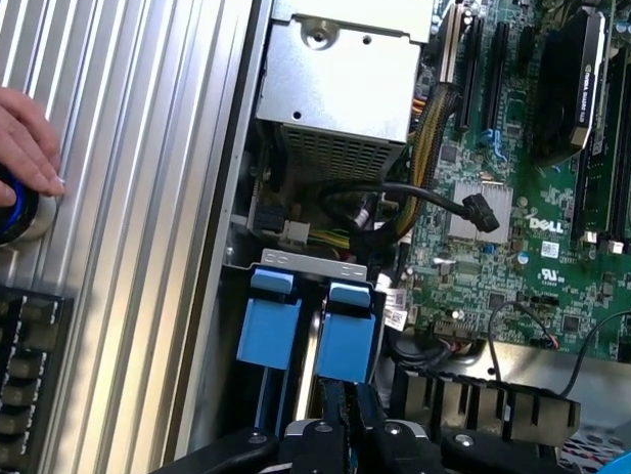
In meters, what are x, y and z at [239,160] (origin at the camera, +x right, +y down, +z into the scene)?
(-0.030, -0.030, 0.159)

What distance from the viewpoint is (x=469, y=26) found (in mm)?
319

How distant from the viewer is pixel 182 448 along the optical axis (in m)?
0.15

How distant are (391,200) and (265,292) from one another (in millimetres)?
163

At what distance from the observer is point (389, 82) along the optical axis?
166mm

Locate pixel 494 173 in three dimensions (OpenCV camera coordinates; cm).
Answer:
(14.0, -4.9, 31.3)

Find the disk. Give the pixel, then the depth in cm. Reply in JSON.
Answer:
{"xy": [354, 333], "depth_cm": 16.5}

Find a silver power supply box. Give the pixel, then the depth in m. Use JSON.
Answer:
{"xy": [336, 66], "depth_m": 0.167}

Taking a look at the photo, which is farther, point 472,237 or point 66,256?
point 66,256

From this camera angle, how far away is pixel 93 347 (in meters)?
0.32

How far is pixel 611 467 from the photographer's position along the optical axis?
0.18 m

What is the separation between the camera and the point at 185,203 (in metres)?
0.34

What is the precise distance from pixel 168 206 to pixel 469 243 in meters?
0.24

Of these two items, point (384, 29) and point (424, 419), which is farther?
point (424, 419)

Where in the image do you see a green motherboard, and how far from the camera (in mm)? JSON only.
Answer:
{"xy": [532, 228], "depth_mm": 309}

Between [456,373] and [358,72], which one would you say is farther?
[456,373]

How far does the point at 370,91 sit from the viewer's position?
166 millimetres

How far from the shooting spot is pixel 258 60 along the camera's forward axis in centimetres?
16.4

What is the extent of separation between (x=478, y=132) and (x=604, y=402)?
23.3cm

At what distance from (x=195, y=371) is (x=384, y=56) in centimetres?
14.6
